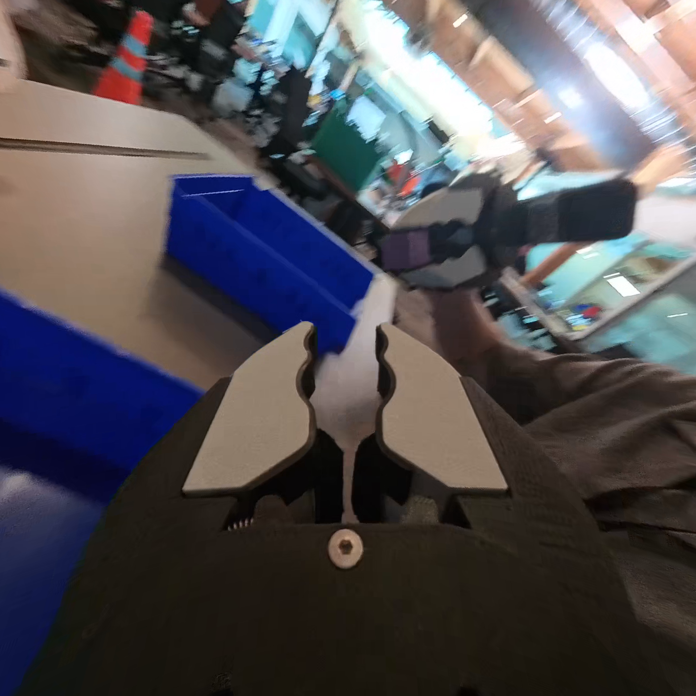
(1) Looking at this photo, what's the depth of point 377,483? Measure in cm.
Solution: 31.8
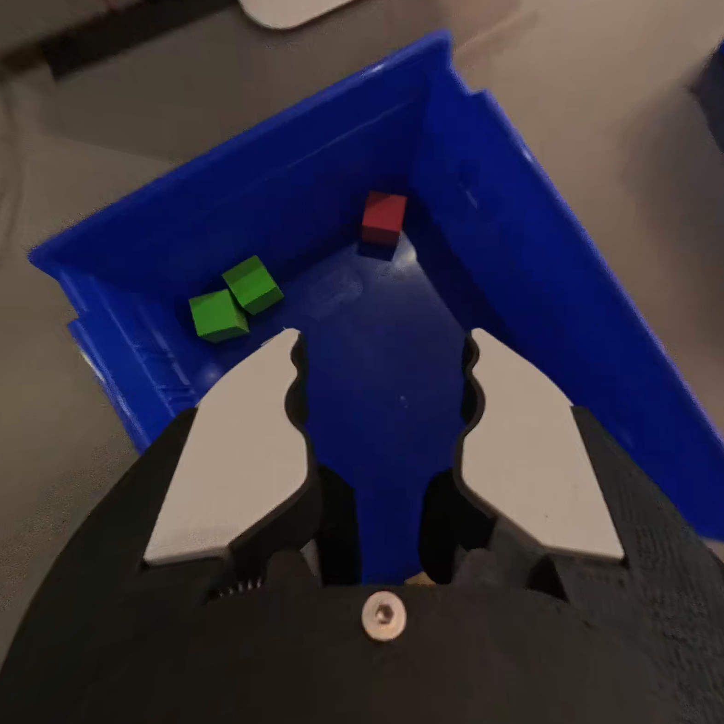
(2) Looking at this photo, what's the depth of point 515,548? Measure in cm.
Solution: 6.2
